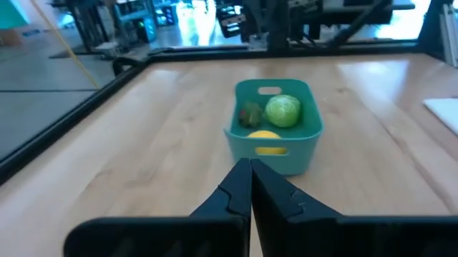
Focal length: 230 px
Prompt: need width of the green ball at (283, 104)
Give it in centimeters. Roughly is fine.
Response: About 5 cm.

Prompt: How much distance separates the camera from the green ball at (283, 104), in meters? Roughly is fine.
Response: About 0.32 m.

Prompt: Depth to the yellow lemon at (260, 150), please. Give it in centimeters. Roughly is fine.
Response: About 24 cm.

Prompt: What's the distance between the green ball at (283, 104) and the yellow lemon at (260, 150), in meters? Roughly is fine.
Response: About 0.11 m.

